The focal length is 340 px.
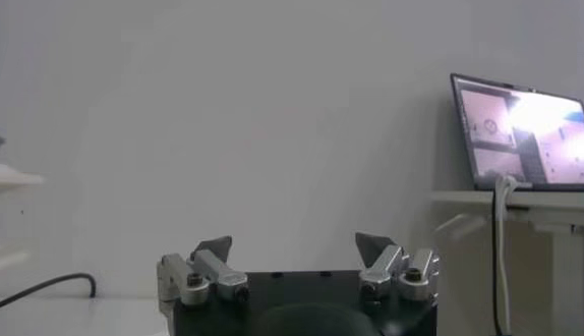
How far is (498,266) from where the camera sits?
479 mm

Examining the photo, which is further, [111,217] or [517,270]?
[517,270]

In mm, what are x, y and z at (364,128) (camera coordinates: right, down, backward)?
(150, -81, -699)

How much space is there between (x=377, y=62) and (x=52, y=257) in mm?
709

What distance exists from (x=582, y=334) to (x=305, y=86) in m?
0.608

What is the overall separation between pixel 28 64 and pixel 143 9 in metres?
0.210

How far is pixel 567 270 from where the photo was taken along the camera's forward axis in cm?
53.9

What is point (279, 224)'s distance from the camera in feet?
2.077

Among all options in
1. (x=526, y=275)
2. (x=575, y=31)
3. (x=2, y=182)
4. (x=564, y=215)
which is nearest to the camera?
(x=2, y=182)

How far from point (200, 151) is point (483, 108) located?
59.6cm

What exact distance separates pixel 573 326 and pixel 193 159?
0.674 m

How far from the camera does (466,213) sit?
0.629 m

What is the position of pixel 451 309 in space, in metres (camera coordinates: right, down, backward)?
(0.338, 0.299, -0.711)

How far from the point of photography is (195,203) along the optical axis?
1.956ft

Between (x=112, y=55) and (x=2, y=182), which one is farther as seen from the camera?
(x=112, y=55)

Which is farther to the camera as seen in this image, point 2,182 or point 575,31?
point 575,31

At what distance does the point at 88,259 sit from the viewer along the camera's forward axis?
1.791 feet

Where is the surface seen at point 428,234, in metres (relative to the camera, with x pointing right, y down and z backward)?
(0.292, 0.142, -0.717)

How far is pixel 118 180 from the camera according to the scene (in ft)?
1.859

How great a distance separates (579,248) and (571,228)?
3.7cm

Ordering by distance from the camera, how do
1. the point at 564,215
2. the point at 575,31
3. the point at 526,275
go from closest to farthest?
1. the point at 564,215
2. the point at 526,275
3. the point at 575,31

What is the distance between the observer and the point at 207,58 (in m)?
0.620

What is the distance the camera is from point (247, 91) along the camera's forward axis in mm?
637
